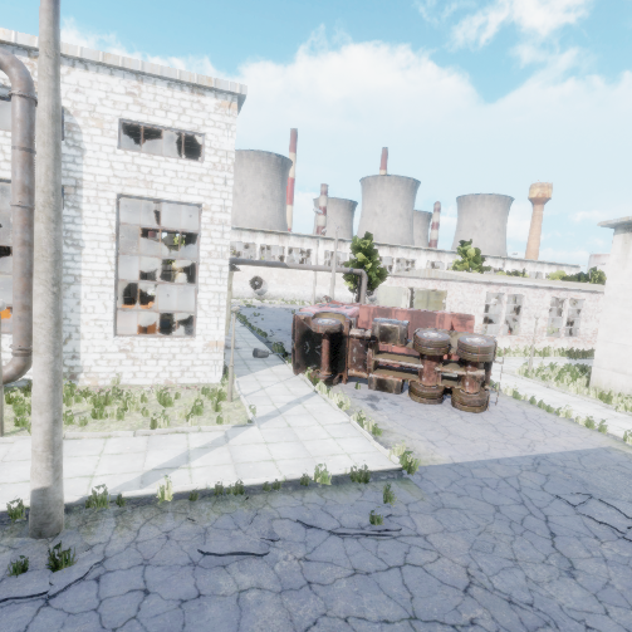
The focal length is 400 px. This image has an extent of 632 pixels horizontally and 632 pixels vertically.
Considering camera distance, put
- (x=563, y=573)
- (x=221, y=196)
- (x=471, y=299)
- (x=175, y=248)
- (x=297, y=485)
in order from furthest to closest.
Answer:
(x=175, y=248), (x=471, y=299), (x=221, y=196), (x=297, y=485), (x=563, y=573)

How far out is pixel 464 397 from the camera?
15.0m

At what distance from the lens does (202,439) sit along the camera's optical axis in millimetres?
10937

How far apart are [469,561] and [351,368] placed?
10.6m

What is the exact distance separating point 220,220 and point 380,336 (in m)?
7.73

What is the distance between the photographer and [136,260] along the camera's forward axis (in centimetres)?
3051

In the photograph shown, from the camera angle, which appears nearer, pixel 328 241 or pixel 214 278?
pixel 214 278

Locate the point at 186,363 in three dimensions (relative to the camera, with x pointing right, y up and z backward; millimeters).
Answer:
(-5046, -1860, -15677)

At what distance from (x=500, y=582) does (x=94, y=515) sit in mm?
7139

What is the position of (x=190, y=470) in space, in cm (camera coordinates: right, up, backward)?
(-289, -355, -924)

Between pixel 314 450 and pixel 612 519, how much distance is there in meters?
6.75

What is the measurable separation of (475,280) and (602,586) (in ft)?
78.9

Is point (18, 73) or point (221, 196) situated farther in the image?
point (221, 196)

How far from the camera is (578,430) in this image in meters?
14.0

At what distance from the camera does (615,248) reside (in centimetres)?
1877

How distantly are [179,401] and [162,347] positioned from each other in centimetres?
261

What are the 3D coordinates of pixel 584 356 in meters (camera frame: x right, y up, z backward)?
(19.98, -2.99, -29.84)

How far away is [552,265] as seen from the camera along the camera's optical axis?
75386 mm

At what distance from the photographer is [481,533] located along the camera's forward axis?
306 inches

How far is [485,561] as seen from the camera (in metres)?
7.00

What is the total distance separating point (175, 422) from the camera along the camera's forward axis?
1189cm

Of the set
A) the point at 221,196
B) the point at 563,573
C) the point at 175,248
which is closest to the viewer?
the point at 563,573

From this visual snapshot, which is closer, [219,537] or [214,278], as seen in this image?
[219,537]
